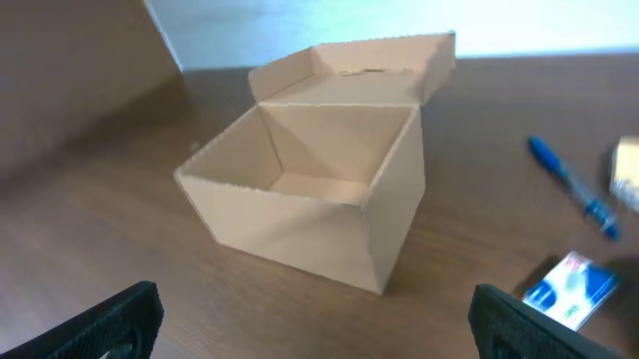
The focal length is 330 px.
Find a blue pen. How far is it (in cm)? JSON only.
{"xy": [595, 207], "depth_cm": 26.8}
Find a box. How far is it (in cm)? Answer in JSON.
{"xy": [303, 183], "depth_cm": 41.0}
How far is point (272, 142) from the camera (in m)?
0.410
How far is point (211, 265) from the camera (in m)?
0.343
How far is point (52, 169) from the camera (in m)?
0.672
